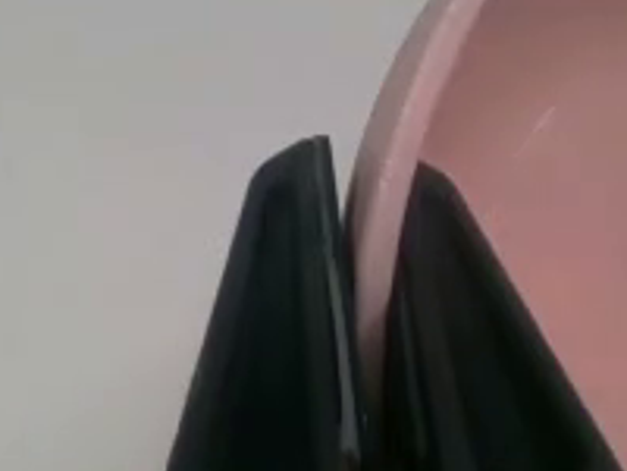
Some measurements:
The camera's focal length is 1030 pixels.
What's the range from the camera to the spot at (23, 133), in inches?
16.4
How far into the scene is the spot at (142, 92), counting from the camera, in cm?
45.3
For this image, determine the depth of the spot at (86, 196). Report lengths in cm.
40.1
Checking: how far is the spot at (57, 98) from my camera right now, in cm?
43.6
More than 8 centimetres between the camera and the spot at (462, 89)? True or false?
true
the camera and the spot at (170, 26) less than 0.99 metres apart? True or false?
true
